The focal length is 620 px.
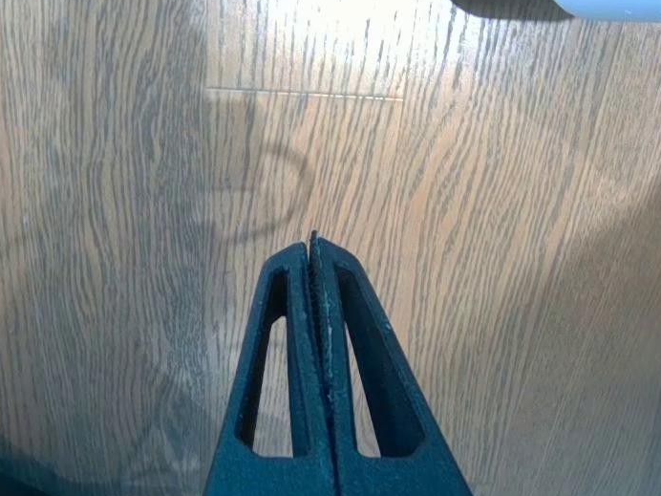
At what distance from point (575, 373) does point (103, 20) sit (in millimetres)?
423

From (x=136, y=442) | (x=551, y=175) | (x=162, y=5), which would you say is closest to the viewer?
(x=162, y=5)

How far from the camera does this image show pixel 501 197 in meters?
0.436

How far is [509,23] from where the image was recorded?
15.56 inches

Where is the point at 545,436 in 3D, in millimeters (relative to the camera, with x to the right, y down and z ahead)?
(174, 154, 514)

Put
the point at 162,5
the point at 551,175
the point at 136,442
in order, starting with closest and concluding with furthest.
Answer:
the point at 162,5, the point at 551,175, the point at 136,442

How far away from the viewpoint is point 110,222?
0.414m

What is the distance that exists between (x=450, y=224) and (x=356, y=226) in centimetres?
6.5

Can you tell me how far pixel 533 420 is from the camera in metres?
0.507

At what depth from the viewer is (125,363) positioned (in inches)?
17.94

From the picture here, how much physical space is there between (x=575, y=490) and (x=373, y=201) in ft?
1.050

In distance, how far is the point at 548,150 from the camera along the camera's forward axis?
1.402ft

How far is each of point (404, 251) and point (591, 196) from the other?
5.15 inches

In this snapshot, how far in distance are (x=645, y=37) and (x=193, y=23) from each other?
0.911ft

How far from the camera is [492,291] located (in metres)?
0.462

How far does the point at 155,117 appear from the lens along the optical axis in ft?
1.289

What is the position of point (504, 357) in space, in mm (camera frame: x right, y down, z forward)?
(132, 84, 483)

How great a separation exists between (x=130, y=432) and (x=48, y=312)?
0.121 m

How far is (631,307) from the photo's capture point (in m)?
0.476

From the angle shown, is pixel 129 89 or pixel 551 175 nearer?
pixel 129 89

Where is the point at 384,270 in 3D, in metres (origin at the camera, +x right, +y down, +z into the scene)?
(0.037, 0.016, 0.448)

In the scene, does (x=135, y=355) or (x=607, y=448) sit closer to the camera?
(x=135, y=355)

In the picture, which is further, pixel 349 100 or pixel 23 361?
pixel 23 361
